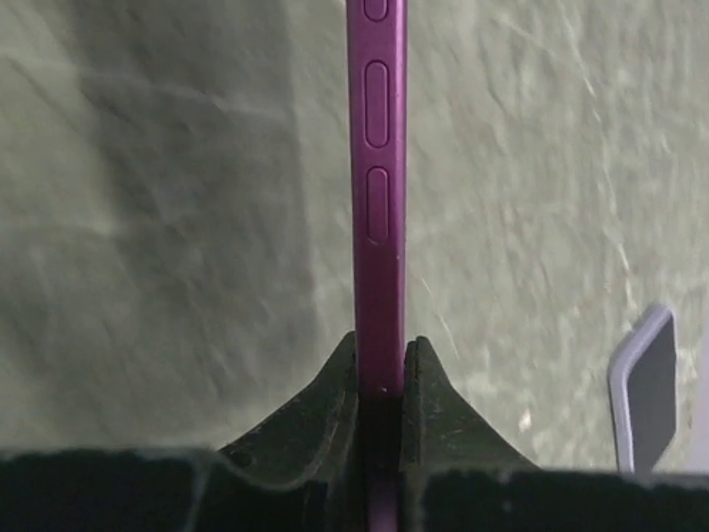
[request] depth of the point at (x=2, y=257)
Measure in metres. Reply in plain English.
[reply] The range from the camera to the point at (x=2, y=257) is 0.145 m.
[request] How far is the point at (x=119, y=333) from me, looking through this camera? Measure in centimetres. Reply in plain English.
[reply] The point at (x=119, y=333) has a depth from the camera of 16.6 cm.
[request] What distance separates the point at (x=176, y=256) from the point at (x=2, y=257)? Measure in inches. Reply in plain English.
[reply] The distance of the point at (x=176, y=256) from the point at (x=2, y=257) is about 1.6 in.
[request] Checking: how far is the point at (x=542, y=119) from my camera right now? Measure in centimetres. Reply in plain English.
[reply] Seen from the camera, the point at (x=542, y=119) lies at a depth of 27.0 cm.
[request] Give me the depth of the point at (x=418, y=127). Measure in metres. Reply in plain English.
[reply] The z-distance from the camera to the point at (x=418, y=127) is 0.220 m.
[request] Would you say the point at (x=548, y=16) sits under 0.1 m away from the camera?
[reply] no
